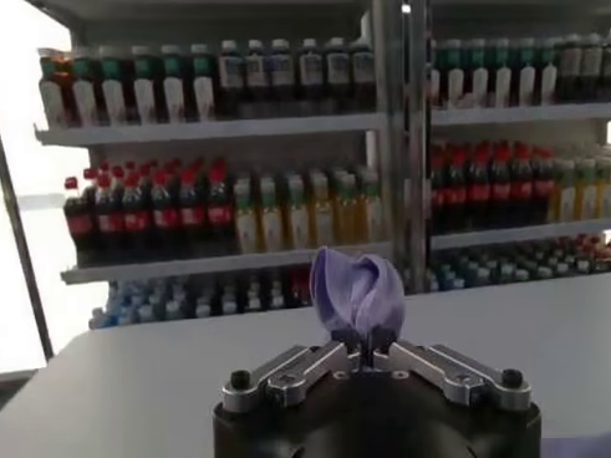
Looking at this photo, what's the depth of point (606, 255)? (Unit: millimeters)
Roughly 1267 mm from the viewpoint.
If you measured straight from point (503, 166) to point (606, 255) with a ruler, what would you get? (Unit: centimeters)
49 cm or so.
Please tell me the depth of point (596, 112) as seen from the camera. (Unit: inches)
Point (596, 112) sits about 46 in away.
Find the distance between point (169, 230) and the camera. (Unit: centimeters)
Its depth is about 112 cm.
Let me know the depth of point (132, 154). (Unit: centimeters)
I'd say 138 cm.
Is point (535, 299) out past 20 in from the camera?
yes
